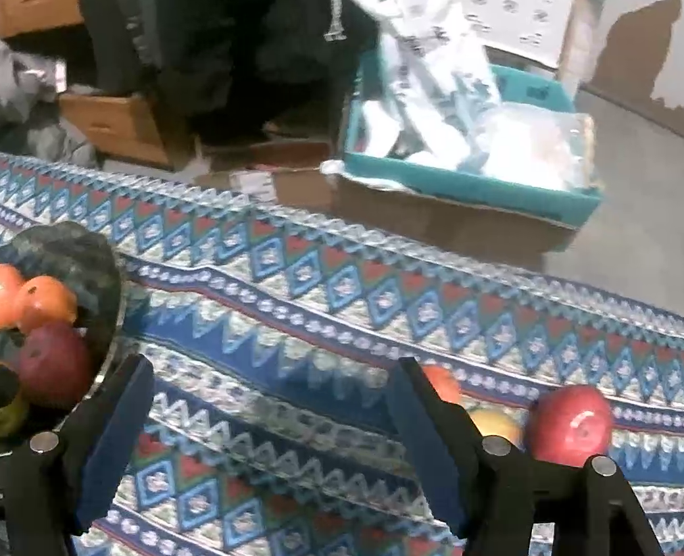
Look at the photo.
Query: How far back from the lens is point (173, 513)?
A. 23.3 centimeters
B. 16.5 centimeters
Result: A. 23.3 centimeters
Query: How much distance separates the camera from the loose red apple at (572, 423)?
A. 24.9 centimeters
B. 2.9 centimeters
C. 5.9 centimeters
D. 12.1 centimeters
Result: A. 24.9 centimeters
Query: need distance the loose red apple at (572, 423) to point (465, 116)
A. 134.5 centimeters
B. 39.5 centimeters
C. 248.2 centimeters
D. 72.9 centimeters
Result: B. 39.5 centimeters
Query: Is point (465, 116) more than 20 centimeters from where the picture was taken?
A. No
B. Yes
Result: B. Yes
